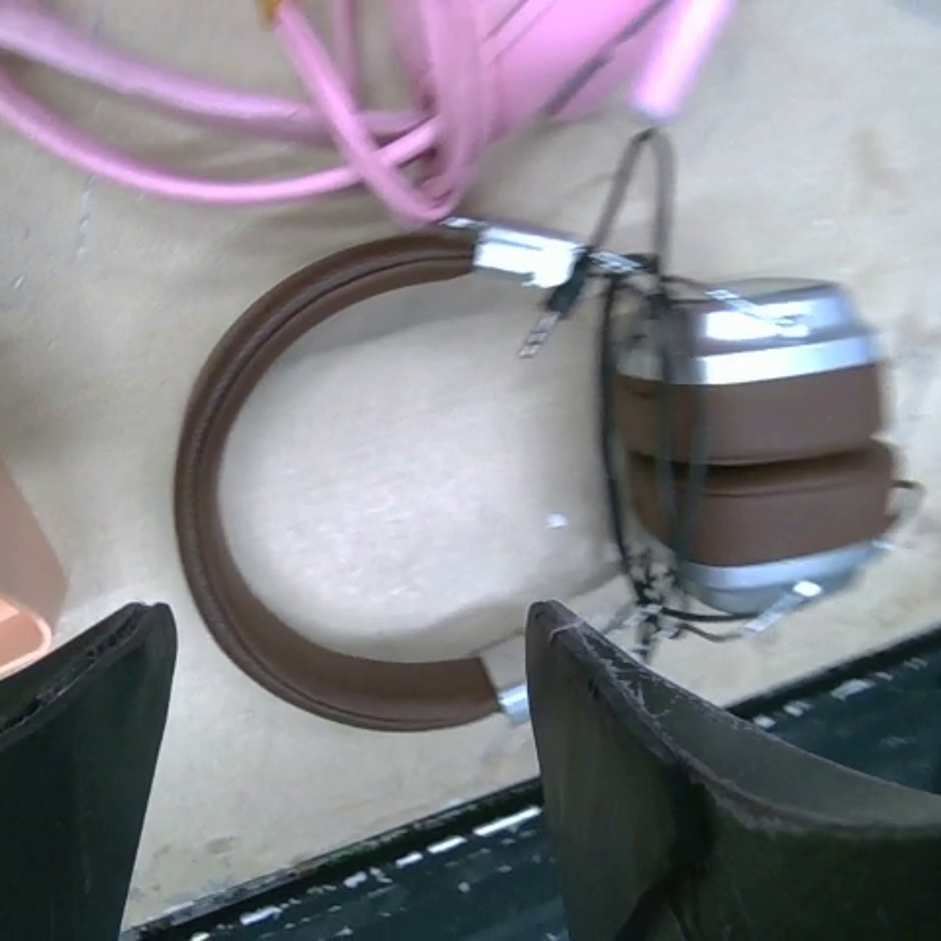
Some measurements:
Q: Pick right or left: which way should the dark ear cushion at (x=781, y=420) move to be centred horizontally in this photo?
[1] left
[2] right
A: [1] left
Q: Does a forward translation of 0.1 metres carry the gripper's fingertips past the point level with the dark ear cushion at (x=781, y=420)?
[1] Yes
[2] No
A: [1] Yes
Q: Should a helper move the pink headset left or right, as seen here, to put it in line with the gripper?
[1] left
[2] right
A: [1] left
